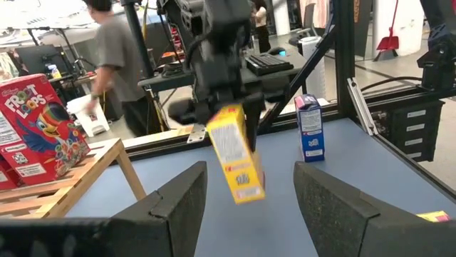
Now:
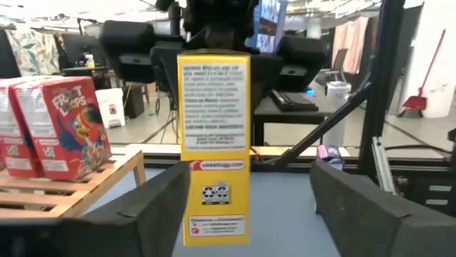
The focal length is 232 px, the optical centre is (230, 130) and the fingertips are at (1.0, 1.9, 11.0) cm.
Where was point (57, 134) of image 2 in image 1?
[21, 137]
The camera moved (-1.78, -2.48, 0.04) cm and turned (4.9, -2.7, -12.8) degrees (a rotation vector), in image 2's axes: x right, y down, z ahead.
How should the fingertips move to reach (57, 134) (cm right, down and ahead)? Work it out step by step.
Match in image 1: (21, 137)
Lens distortion: small
Without the rotation = (21, 137) rotated by (-4.9, 2.7, 12.8) degrees = (42, 113)
Shift in y = 113 − 134 = -21 px
Pixels from centre = 113 − 130 = -17 px
Depth = (focal length × move down − pixels from centre × move ahead) ÷ shift = (232 × (-2.48) − (-17) × 0.04) ÷ (-21) = (-575.36 − (-0.68)) ÷ (-21) = -574.68 ÷ (-21) = 27.4 cm
Right of the camera ≈ -20.7 cm
Down from the camera ≈ 0.5 cm
From the fingertips = (right, down, depth) − fingertips = (-20.7, 0.5, 27.4) − (1.0, 1.9, 11.0) = (-21.7, -1.4, 16.4) cm
If I closed now, would that point be between the fingertips? no
